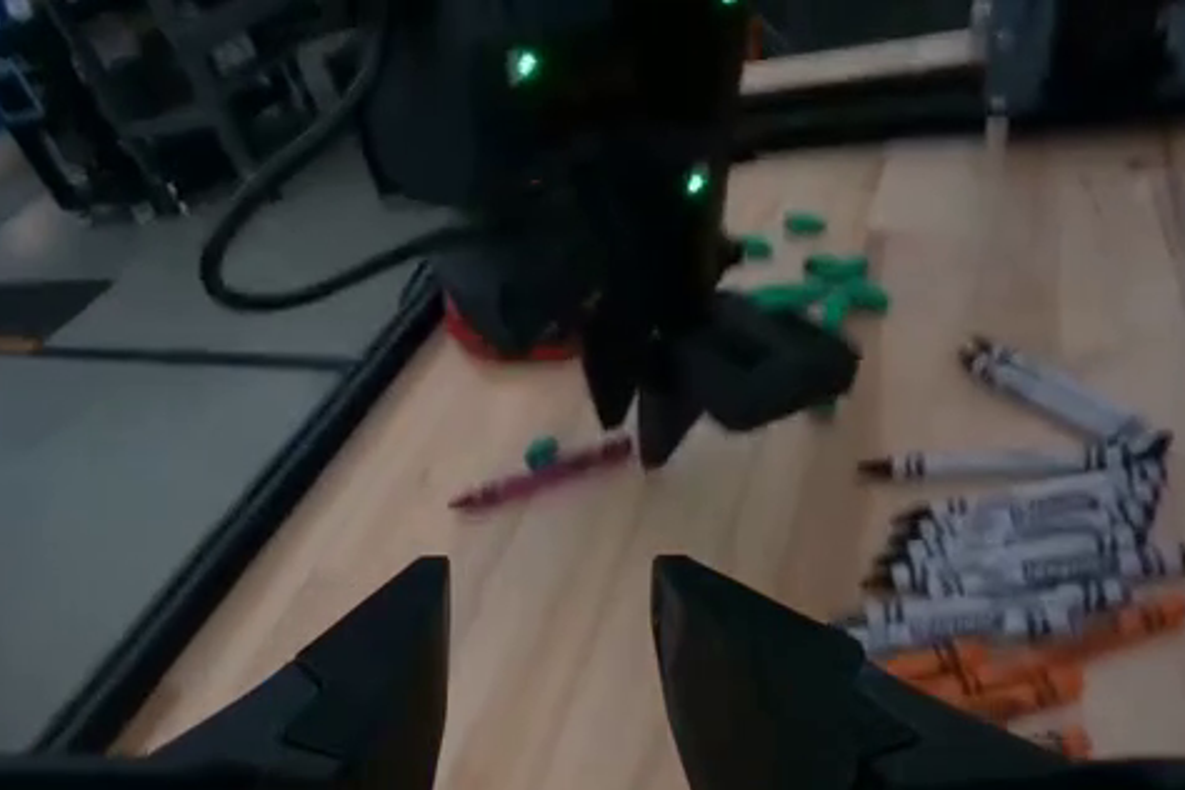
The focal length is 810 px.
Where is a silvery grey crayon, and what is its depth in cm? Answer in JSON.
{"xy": [1006, 378], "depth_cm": 34.2}
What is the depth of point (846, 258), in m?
0.441
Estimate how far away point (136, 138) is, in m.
3.555
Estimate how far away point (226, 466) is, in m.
2.044
